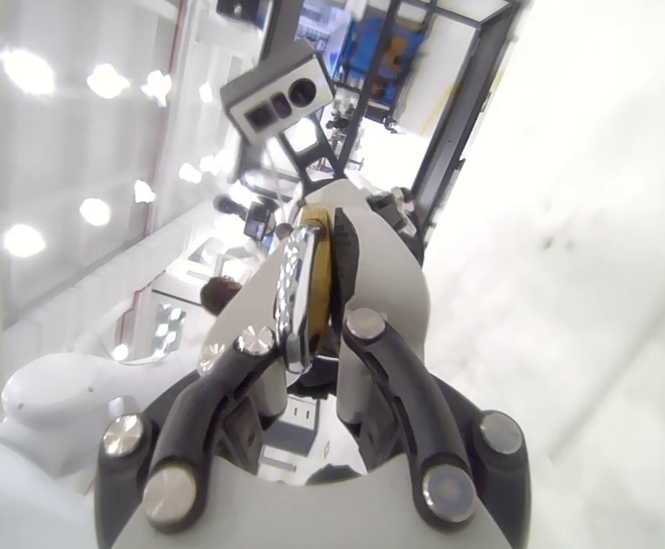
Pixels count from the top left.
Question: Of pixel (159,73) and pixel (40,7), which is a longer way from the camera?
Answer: Pixel (159,73).

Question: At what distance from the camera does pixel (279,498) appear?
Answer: ~0.06 meters.

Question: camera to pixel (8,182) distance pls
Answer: ~3.32 meters.

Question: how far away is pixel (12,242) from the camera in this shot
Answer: ~3.59 meters.

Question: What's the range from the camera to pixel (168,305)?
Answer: ~5.74 meters.

